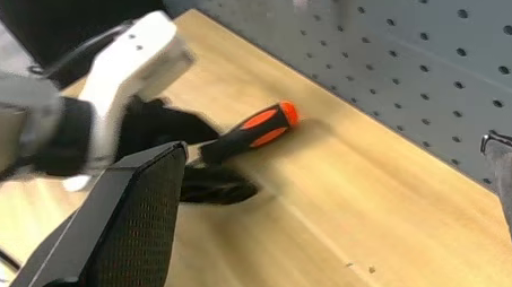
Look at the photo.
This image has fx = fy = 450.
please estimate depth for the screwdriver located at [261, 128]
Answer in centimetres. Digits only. 35.9
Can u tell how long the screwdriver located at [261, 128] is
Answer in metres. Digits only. 0.085
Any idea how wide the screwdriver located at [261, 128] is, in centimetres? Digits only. 2.5
